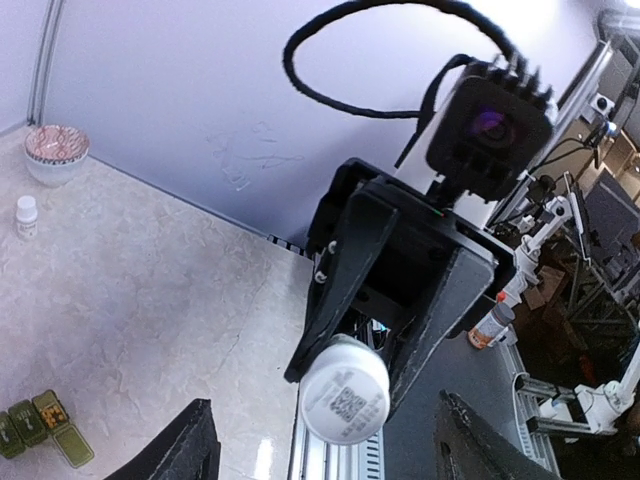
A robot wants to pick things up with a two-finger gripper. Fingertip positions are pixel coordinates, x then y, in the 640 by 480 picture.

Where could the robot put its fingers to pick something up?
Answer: [[10, 221], [44, 218]]

